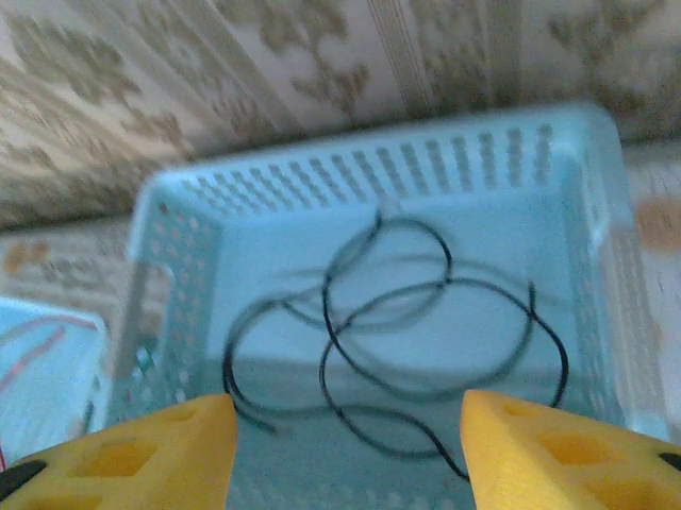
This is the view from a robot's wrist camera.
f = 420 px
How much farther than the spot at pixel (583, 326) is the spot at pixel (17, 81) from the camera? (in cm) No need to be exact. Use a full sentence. Behind the spot at pixel (583, 326), at a greater camera distance, sits the spot at pixel (17, 81), by 4 centimetres.
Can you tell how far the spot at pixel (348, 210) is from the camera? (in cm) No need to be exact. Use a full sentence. The scene depth at the spot at pixel (348, 210) is 32 centimetres.
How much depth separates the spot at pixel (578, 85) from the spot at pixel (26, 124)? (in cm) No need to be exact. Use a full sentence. Along the optical axis, the spot at pixel (26, 124) is offset behind the spot at pixel (578, 85) by 7 centimetres.
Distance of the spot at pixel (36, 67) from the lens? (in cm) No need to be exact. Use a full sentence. Looking through the camera, the spot at pixel (36, 67) is about 25 centimetres away.
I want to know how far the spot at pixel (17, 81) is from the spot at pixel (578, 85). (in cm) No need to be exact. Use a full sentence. A straight line from the spot at pixel (17, 81) to the spot at pixel (578, 85) would be 34 centimetres long.
